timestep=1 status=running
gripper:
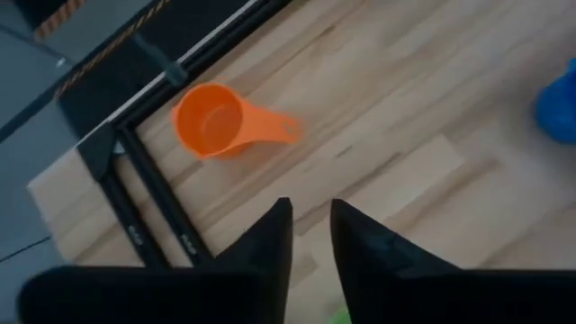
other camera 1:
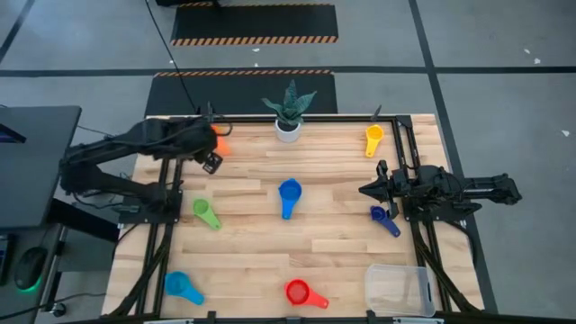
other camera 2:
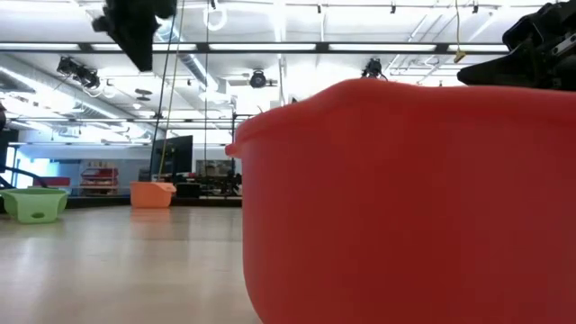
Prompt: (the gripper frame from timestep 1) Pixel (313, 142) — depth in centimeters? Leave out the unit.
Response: 35.7

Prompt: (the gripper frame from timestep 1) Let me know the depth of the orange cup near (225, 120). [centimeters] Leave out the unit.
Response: 37.5

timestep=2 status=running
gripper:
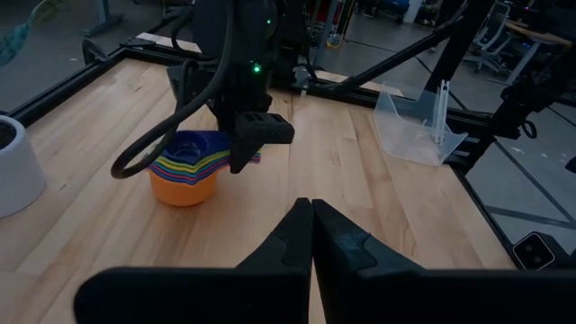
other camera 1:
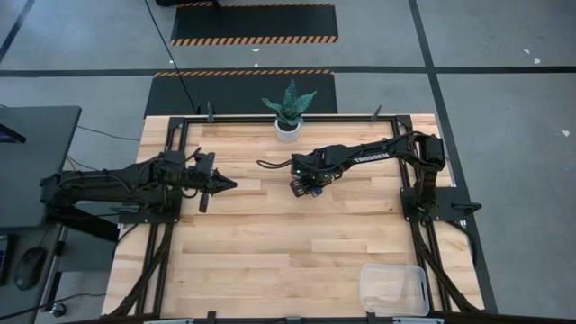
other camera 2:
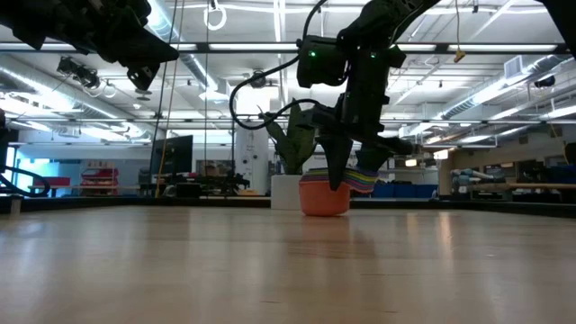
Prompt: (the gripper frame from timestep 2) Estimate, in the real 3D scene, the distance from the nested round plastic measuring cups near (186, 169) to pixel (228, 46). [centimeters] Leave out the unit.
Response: 15.6

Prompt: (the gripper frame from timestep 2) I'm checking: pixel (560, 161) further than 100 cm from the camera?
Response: Yes.

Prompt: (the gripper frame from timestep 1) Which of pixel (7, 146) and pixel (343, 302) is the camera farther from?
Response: pixel (7, 146)

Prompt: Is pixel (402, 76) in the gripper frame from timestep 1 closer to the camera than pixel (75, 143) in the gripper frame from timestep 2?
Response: Yes.

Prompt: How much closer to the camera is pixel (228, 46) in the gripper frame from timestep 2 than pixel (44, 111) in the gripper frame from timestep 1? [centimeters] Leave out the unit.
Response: 129.4

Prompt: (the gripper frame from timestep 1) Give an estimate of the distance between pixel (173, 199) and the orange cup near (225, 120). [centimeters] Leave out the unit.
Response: 12.1

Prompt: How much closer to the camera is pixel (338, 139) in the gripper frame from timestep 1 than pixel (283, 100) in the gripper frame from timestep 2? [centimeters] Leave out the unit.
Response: 30.8

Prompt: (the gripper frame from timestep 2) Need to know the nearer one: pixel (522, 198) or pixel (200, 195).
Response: pixel (200, 195)

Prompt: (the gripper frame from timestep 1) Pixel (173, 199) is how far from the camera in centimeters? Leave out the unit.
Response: 37.3

